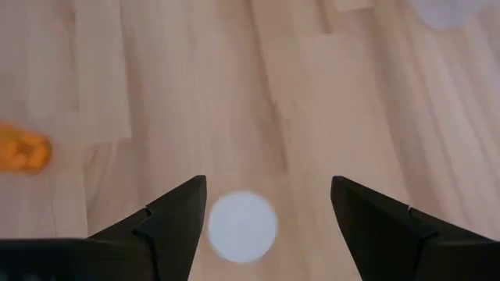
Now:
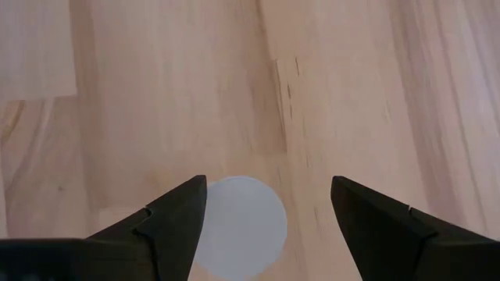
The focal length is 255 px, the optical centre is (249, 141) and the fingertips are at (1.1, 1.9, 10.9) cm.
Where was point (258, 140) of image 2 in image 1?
[264, 166]
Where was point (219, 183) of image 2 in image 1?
[231, 198]
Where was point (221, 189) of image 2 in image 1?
[232, 202]
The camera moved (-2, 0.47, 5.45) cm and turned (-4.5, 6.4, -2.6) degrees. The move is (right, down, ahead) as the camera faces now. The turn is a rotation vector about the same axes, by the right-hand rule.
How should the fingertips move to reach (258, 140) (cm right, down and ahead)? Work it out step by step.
Same point in image 1: (264, 166)
Lens distortion: small
Corrected for the turn = (264, 166) rotated by (4.5, -6.4, 2.6) degrees = (235, 146)
Parallax in x = 235 - 258 = -23 px
Pixels from centre = 235 - 249 = -14 px
Depth = (focal length * move right - pixels from centre * move ahead) / parallax = (255 * (-2) - (-14) * 5.45) / (-23) = (-510 - (-76.3)) / (-23) = -433.7 / (-23) = 18.9 cm
Right of the camera = (x - centre x) * depth / focal length = (258 - 249) * 18.9 / 255 = 0.7 cm
Down from the camera = (y - centre y) * depth / focal length = (140 - 141) * 18.9 / 255 = -0.1 cm
From the fingertips = (right, down, depth) - fingertips = (0.7, -0.1, 18.9) - (1.1, 1.9, 10.9) = (-0.4, -2.0, 8.0) cm
Between the fingers? no
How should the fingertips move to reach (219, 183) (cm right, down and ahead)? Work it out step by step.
Same point in image 1: (231, 198)
Lens distortion: small
Corrected for the turn = (231, 198) rotated by (4.5, -6.4, 2.6) degrees = (200, 176)
Parallax in x = 200 - 219 = -19 px
Pixels from centre = 200 - 249 = -49 px
Depth = (focal length * move right - pixels from centre * move ahead) / parallax = (255 * (-2) - (-49) * 5.45) / (-19) = (-510 - (-267.05)) / (-19) = -242.95 / (-19) = 12.8 cm
Right of the camera = (x - centre x) * depth / focal length = (219 - 249) * 12.8 / 255 = -1.5 cm
Down from the camera = (y - centre y) * depth / focal length = (183 - 141) * 12.8 / 255 = 2.1 cm
From the fingertips = (right, down, depth) - fingertips = (-1.5, 2.1, 12.8) - (1.1, 1.9, 10.9) = (-2.6, 0.2, 1.9) cm
Between the fingers? no
